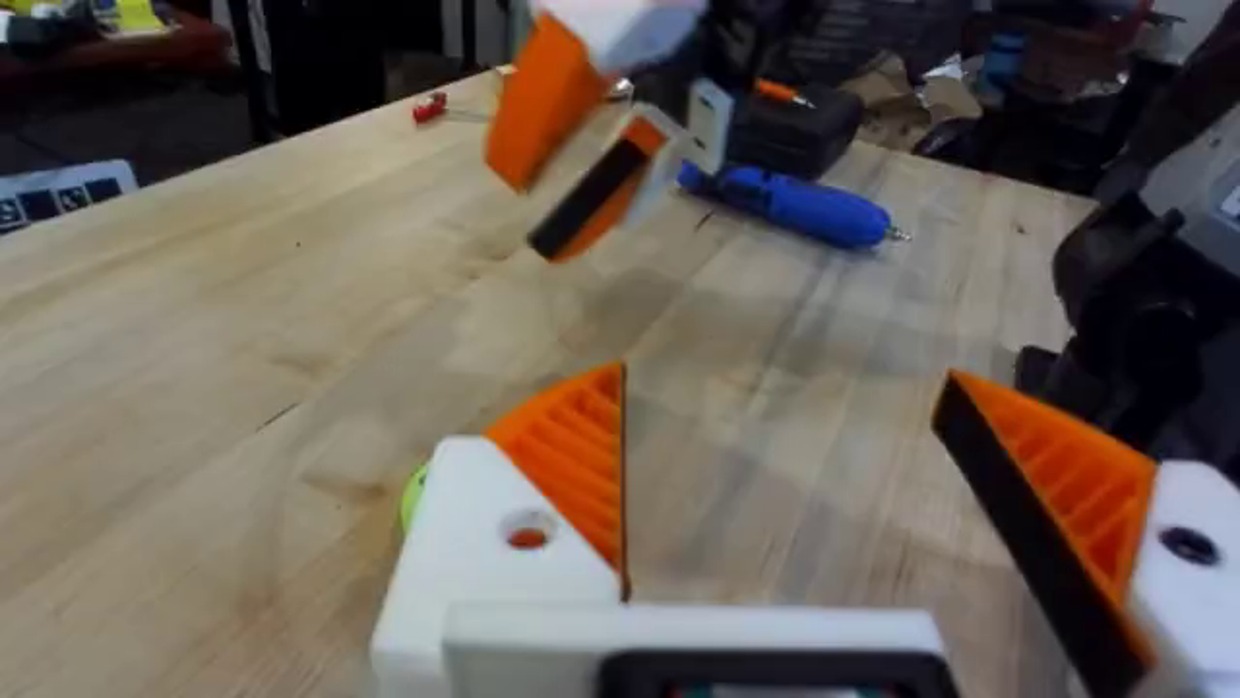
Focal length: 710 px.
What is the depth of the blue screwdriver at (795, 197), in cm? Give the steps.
Actual span ≈ 4.5 cm
Opposite edges: (785, 228), (801, 180)
Apparent span = √((801 - 785)² + (228 - 180)²) = 51 px
Depth = focal length · actual span / apparent span = 710 · 4.5 / 51 = 62.6 cm
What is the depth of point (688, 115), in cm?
32.6
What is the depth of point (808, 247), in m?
0.644
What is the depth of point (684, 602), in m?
0.332
